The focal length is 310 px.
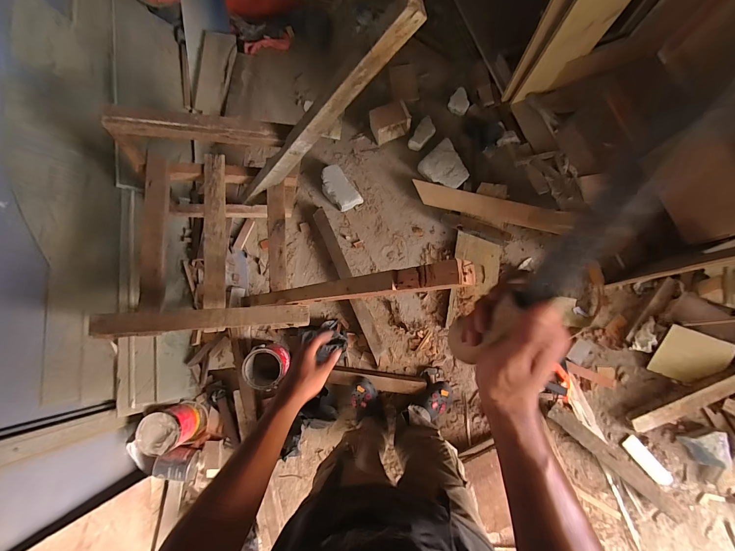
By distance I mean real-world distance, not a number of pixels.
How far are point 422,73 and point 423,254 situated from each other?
0.889 m

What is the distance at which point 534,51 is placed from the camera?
48.55 inches

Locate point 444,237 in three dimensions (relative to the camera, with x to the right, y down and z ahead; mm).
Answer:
(346, -169, 1408)

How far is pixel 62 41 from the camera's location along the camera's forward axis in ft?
3.796

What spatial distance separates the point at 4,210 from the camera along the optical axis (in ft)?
3.046

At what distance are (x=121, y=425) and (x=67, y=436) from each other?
23.5cm

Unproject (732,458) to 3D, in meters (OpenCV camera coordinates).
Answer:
(1.308, 0.656, 1.120)

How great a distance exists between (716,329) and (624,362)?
32.8 centimetres

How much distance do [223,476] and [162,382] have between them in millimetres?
1080

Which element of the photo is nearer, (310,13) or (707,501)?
(707,501)

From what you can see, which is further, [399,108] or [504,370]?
[399,108]

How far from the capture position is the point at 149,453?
116.5 cm

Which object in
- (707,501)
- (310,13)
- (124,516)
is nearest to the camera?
(124,516)

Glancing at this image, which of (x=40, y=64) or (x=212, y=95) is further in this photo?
(x=212, y=95)

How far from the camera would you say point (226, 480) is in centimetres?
36.8

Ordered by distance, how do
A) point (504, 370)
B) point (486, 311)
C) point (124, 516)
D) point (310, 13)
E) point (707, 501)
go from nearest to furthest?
point (504, 370) → point (486, 311) → point (124, 516) → point (707, 501) → point (310, 13)

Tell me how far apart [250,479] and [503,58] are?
170.3 cm

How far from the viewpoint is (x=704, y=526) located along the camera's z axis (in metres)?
1.188

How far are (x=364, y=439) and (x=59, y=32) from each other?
176.1 centimetres

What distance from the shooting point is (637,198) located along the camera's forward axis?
1.179 meters

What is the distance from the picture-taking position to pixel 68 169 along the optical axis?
43.74 inches

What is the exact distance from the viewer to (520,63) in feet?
4.231

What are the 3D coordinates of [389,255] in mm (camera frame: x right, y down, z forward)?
(100, -89, 1397)
